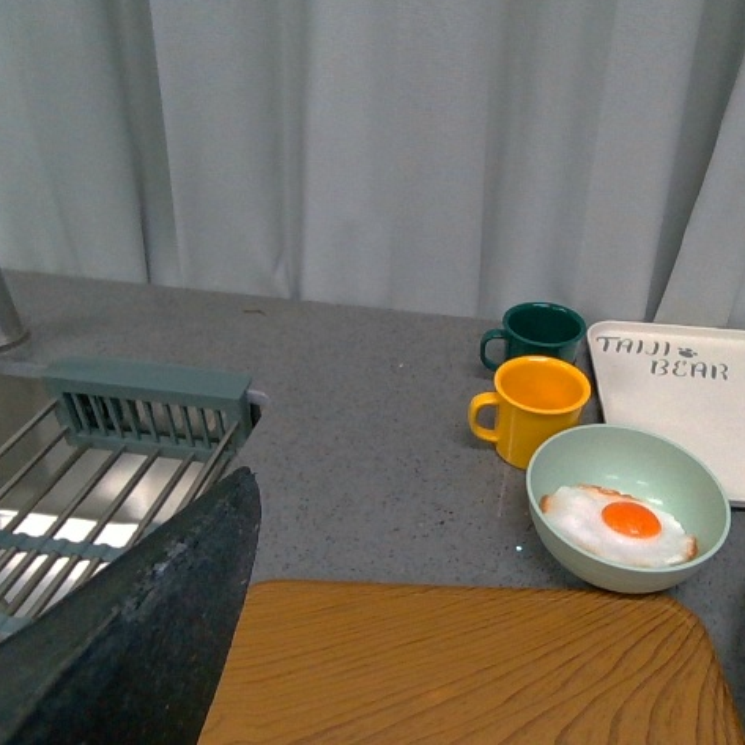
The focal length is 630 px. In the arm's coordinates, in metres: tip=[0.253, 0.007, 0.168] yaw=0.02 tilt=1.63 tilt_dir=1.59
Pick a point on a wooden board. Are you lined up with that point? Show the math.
Wooden board: pixel (336, 662)
Spot straight below the gripper: below the image
Gap right in the image ≈ -0.071 m
Gap up in the image ≈ 0.161 m
Image right, in the arm's axes = (cos(yaw), sin(yaw)) = (cos(0.02), sin(0.02)) = (1.000, 0.020)
Image up, in the arm's axes = (-sin(yaw), cos(yaw)) = (-0.020, 1.000)
Move = gap right × image right + gap up × image up = -0.071 × (1.000, 0.020) + 0.161 × (-0.020, 1.000) = (-0.074, 0.160) m
New position = tip + move = (0.253, 0.007) + (-0.074, 0.160) = (0.179, 0.167) m
Length of the move = √((-0.074)² + 0.160²) = 0.176 m
Lined up (within 0.02 m)? 0.176 ≥ 0.02, so no
